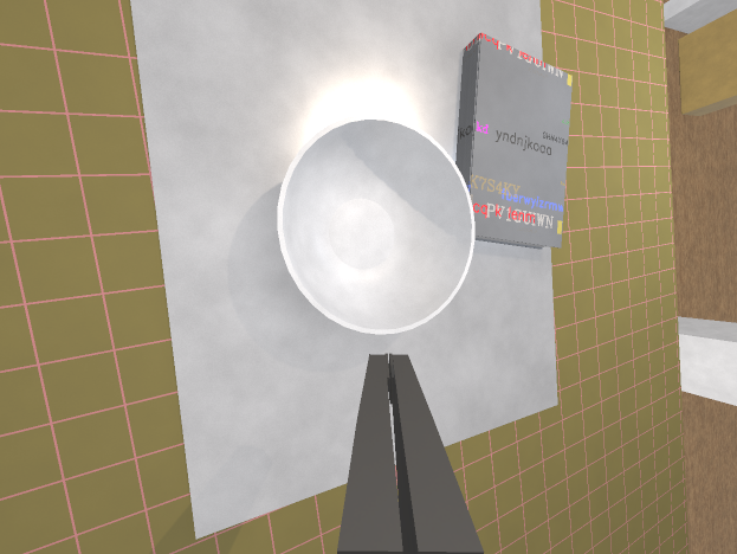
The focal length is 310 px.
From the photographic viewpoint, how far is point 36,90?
17.0cm

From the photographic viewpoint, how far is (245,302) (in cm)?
21.3

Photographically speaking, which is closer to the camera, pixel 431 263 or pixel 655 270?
pixel 431 263

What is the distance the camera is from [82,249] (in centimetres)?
17.9

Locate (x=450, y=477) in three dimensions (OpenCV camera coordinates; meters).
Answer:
(0.022, 0.053, 0.081)

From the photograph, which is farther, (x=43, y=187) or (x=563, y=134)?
(x=563, y=134)

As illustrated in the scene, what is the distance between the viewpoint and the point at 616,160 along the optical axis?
0.372 metres

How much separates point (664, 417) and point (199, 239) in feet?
2.000

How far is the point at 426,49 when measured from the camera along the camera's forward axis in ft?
0.866

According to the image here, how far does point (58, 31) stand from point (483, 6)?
0.324 metres

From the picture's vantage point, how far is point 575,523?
1.173ft

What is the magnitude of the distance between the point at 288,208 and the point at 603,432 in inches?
17.70

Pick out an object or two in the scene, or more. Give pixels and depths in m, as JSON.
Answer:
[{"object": "book", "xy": [514, 143], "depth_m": 0.276}, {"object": "bowl", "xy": [375, 224], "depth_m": 0.245}]

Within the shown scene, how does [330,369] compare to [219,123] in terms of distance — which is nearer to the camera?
[219,123]

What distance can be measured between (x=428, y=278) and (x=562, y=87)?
24.2 cm

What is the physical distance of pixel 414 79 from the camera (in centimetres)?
26.0

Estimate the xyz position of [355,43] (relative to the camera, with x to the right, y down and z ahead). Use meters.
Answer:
(-0.011, -0.182, 0.239)

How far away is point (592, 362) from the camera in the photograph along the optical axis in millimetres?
362
